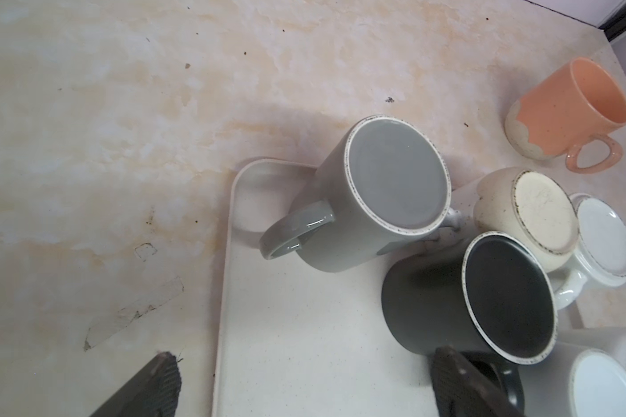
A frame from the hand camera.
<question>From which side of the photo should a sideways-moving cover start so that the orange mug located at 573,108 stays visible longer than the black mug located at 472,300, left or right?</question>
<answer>left</answer>
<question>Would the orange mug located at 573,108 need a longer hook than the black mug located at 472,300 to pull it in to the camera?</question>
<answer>yes</answer>
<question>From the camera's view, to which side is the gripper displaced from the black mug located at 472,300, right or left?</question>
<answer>left</answer>
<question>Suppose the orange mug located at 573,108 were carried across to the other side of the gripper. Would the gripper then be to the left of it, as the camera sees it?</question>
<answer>no</answer>
